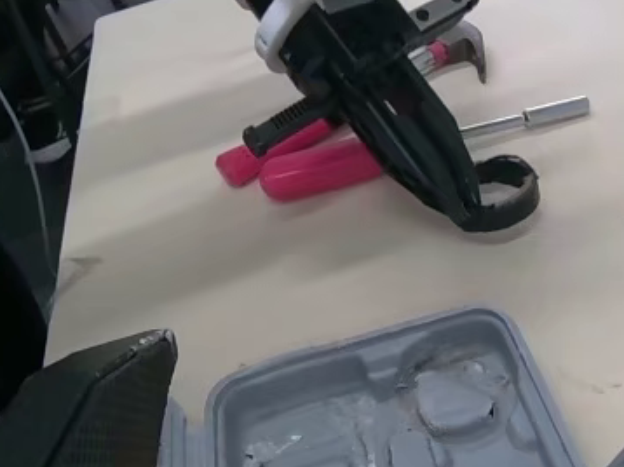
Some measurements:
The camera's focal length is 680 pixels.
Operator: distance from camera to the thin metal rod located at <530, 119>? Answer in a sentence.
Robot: The estimated depth of the thin metal rod located at <530, 119> from the camera is 352 millimeters.
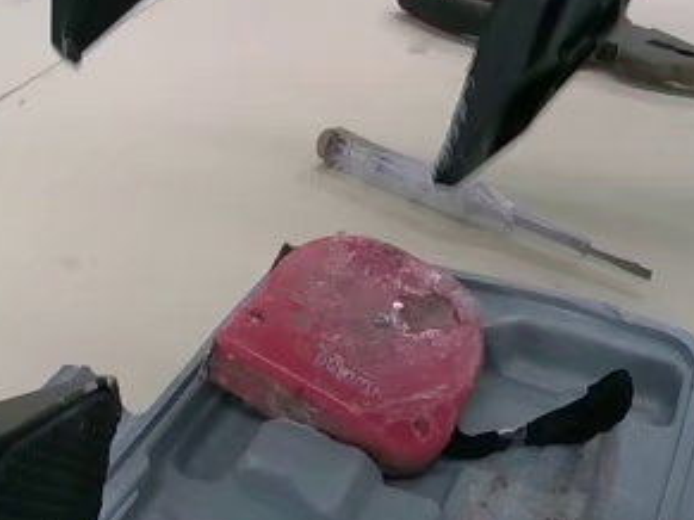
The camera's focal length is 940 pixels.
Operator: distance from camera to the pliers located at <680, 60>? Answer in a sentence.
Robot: The estimated depth of the pliers located at <680, 60> from the camera is 370 millimeters.
